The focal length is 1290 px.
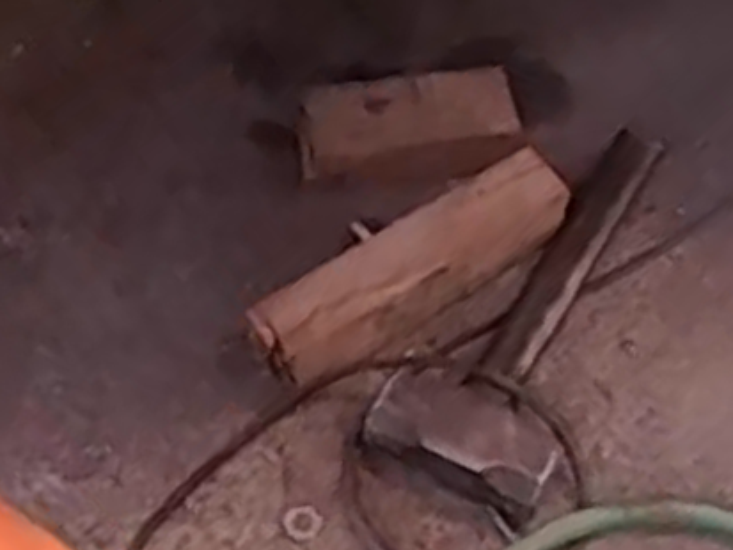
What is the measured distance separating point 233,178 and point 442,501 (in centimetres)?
29.2

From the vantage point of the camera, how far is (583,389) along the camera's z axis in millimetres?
843

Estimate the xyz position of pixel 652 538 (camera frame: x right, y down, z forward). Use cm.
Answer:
(17.4, 16.0, 78.1)

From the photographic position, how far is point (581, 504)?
0.80 metres

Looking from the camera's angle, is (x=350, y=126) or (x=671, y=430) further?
(x=350, y=126)

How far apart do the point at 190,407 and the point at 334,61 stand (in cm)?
31.3

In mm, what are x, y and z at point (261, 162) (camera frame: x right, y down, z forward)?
(-76, -82, 948)

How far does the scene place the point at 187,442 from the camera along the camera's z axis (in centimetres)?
82.1

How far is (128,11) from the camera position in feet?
3.37

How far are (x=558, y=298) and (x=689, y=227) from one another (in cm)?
13.6

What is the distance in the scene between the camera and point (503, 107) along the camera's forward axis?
0.93 meters

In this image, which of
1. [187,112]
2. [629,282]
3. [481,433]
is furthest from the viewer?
[187,112]

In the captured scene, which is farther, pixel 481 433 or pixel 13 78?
pixel 13 78

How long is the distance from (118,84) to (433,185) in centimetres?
26.4

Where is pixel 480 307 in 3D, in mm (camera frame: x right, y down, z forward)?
(79, 23, 901)

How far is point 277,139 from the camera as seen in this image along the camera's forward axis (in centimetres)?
95.7

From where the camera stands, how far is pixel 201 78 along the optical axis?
3.271 ft

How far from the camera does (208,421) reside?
831 mm

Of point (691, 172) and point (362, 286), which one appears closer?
point (362, 286)

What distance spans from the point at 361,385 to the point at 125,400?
0.15m

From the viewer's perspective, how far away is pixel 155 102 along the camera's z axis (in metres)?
0.99

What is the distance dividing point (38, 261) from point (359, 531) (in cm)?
29.4

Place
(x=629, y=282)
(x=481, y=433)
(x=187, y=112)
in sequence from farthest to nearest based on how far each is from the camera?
(x=187, y=112)
(x=629, y=282)
(x=481, y=433)
